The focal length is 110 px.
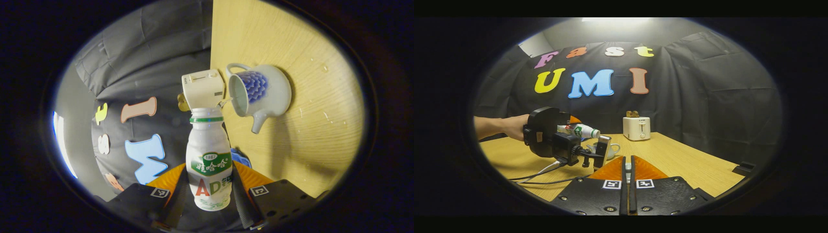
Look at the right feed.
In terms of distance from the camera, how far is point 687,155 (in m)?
0.298

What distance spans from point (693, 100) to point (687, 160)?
0.558m

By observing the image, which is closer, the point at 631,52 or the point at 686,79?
the point at 686,79

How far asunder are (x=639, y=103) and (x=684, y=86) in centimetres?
40.4

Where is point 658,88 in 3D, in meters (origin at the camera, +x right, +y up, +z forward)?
(0.315, 0.290, 0.808)

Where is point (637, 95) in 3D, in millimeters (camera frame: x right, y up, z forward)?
(130, 208, 802)

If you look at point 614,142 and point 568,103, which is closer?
point 614,142

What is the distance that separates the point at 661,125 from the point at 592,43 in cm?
130.7

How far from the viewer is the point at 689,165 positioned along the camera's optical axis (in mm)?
224

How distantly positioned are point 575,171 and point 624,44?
133.7cm

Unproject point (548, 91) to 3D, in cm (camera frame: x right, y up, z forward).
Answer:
(-68.0, 29.8, 74.7)

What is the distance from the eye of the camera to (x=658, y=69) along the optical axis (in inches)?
32.14

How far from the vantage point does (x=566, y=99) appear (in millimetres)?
768

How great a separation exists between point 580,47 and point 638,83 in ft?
2.891

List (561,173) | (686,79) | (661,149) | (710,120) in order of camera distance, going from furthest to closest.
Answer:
(686,79)
(710,120)
(661,149)
(561,173)

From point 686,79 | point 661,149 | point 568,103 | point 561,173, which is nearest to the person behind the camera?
point 561,173

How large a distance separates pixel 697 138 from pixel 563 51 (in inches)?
64.51

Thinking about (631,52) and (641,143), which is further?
(631,52)

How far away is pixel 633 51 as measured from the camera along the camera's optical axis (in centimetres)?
85.7

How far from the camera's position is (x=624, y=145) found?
0.508m

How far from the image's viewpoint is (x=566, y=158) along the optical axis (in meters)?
0.180

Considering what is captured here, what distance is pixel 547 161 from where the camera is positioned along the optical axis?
270mm

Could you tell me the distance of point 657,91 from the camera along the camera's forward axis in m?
0.811
